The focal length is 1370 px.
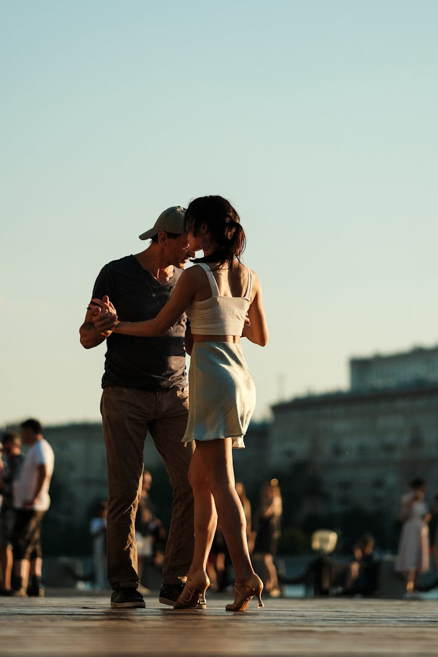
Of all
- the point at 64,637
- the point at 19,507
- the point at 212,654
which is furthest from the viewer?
the point at 19,507

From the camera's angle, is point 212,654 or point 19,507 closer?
point 212,654

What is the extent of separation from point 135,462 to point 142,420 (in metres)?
0.23

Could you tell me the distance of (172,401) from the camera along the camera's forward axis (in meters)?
7.51

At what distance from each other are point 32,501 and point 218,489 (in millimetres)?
7168

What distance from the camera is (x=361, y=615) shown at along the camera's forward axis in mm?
6516

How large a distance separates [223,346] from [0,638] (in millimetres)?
2871

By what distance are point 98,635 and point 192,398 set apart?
8.46ft

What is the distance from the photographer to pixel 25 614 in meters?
5.90

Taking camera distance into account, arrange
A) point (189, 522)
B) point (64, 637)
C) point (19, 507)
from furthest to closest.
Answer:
point (19, 507), point (189, 522), point (64, 637)

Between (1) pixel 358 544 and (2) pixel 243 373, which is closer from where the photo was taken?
(2) pixel 243 373

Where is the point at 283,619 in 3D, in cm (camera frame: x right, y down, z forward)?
(27, 121, 570)

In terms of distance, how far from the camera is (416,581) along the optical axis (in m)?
23.2

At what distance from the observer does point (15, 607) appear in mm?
6826

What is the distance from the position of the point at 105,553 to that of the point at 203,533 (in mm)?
16040

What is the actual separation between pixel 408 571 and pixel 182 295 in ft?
51.8

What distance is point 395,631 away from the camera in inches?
187

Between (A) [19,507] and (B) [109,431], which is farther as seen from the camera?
(A) [19,507]

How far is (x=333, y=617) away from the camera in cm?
610

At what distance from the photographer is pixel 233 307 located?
673cm

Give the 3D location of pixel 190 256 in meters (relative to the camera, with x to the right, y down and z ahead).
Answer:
(-0.16, -0.39, 7.55)

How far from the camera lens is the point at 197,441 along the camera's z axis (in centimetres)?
665

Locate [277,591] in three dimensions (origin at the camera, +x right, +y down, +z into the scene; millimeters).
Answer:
(894, 4028, 20987)
